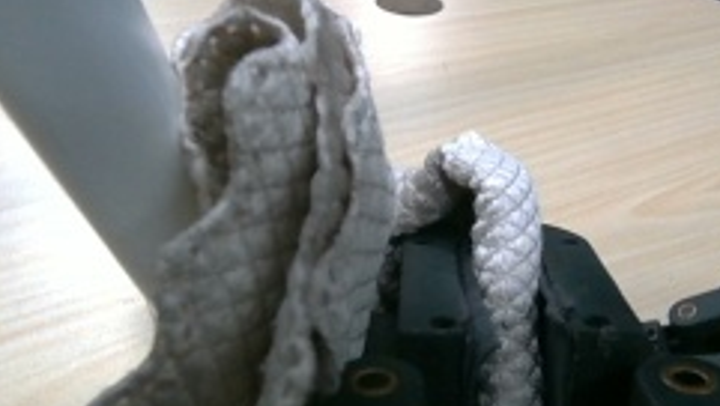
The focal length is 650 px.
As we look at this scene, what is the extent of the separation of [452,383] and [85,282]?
209 mm

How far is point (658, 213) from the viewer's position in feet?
0.94

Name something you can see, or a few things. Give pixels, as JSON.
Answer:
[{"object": "cloth", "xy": [267, 246]}]

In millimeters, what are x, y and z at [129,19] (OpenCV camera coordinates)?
(-24, -19, 72)

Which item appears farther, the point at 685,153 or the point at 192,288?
the point at 685,153

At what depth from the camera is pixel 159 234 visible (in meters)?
0.08

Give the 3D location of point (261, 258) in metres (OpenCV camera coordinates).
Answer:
(-0.010, 0.006, 0.068)

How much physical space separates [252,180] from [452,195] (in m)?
0.04

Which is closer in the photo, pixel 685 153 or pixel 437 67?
pixel 685 153

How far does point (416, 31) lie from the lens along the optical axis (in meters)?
0.44

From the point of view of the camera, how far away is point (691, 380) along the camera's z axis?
0.218 feet

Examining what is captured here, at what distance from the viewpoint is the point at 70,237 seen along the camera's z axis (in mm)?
271

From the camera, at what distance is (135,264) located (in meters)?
0.08

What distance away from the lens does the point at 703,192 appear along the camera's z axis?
0.30m

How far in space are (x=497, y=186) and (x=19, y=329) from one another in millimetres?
199

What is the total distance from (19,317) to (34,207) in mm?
65

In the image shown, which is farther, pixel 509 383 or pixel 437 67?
pixel 437 67

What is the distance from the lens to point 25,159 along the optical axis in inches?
12.40
